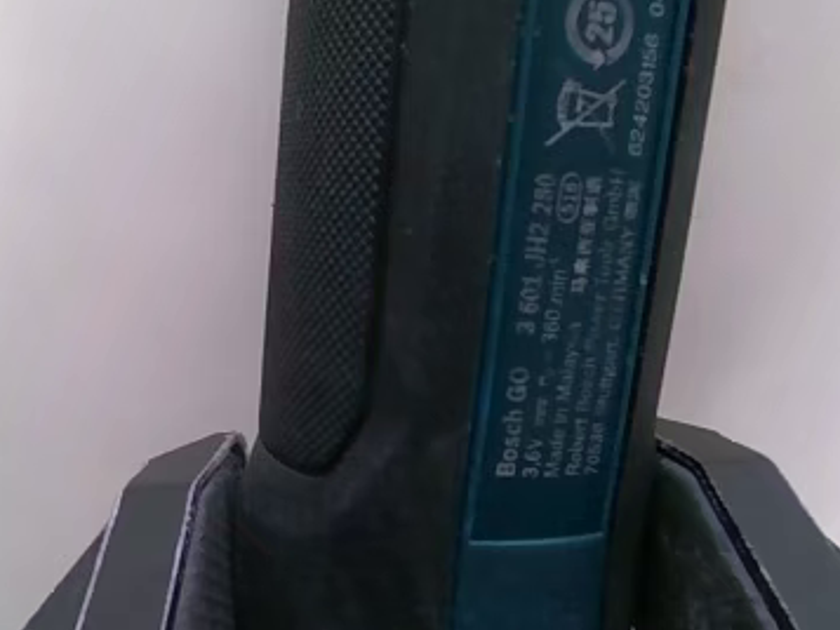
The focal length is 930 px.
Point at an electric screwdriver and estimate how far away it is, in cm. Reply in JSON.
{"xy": [504, 15], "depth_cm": 6.2}
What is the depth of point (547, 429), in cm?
6.9
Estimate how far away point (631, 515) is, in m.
0.075
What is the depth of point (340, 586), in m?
0.074
